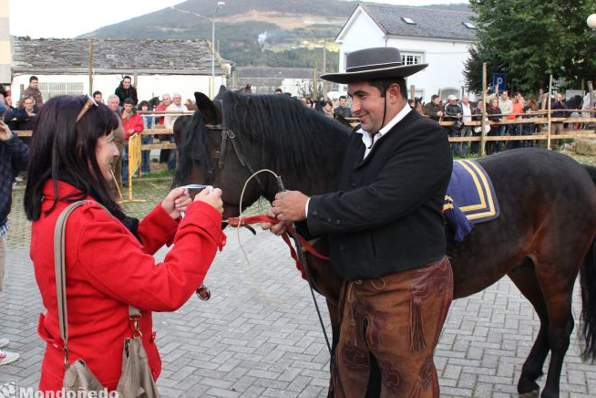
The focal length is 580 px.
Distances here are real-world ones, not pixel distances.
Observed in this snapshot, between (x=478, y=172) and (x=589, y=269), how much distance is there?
1.30 m

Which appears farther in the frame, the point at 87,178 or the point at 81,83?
the point at 81,83

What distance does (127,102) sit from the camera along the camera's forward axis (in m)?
13.3

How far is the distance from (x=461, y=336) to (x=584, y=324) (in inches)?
49.5

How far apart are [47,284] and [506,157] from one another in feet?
9.89

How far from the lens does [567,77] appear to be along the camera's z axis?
98.8ft

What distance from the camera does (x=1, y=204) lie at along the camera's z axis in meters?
4.69

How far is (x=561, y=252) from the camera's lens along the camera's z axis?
150 inches

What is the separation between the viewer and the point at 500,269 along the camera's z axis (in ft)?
12.1

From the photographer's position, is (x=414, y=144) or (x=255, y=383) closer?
(x=414, y=144)

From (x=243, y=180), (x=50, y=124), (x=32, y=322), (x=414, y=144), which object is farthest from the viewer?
(x=32, y=322)

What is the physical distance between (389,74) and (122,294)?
4.64ft

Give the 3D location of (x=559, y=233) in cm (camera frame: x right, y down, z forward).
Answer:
(170, 22, 379)

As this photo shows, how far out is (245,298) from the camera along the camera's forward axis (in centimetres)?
645

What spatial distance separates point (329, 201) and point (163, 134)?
511 inches

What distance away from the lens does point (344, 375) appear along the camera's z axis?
2847 millimetres

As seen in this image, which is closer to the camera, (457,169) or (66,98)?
(66,98)

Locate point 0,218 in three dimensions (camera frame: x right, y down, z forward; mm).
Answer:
(-2421, 159, 4746)

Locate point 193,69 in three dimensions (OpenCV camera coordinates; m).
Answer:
(-7.48, -9.25, 41.80)

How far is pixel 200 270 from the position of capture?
6.69 ft

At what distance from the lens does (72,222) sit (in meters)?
1.93

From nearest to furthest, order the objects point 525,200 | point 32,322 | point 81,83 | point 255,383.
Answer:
point 525,200 → point 255,383 → point 32,322 → point 81,83

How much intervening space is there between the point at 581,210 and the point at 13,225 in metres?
9.25
